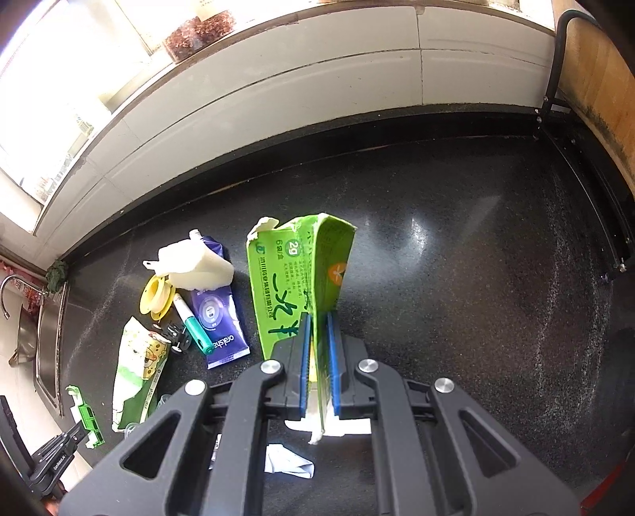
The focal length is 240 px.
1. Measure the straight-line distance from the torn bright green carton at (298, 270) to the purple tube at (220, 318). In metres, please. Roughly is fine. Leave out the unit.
0.13
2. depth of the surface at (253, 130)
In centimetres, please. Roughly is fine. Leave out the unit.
23
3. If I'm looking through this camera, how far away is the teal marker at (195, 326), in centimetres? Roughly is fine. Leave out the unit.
20
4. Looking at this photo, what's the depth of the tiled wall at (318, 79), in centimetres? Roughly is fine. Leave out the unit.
19
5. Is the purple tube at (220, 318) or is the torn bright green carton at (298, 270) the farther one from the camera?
purple tube
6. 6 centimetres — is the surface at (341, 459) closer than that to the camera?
no
